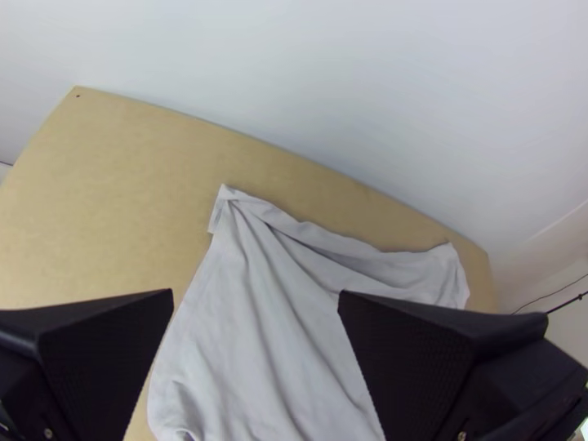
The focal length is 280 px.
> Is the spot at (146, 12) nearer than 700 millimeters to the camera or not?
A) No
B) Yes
B) Yes
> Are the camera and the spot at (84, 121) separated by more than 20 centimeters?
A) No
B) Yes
B) Yes
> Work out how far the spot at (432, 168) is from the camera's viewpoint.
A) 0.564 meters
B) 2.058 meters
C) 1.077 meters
A) 0.564 meters
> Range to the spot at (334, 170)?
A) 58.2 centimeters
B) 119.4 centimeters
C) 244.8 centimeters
A) 58.2 centimeters
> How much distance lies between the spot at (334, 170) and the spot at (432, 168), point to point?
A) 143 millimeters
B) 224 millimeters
B) 224 millimeters
